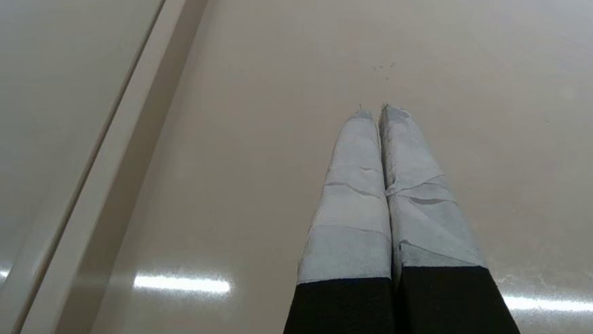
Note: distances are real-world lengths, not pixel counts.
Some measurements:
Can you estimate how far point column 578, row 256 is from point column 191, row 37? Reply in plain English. As the crow flies, point column 191, row 37 to point column 578, row 256 is 295 millimeters.
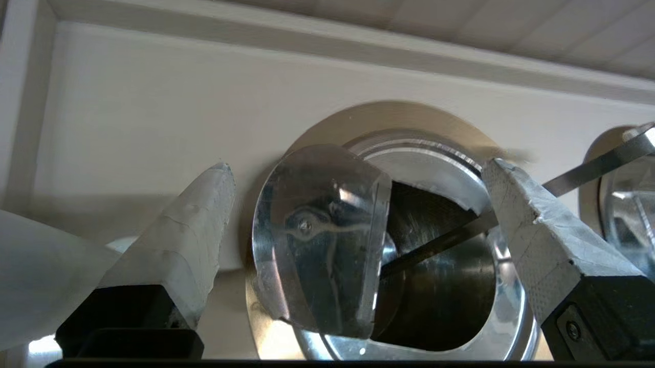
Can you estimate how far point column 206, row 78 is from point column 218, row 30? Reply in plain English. As the crow flies, point column 218, row 30 to point column 206, row 78 is 53 millimeters.
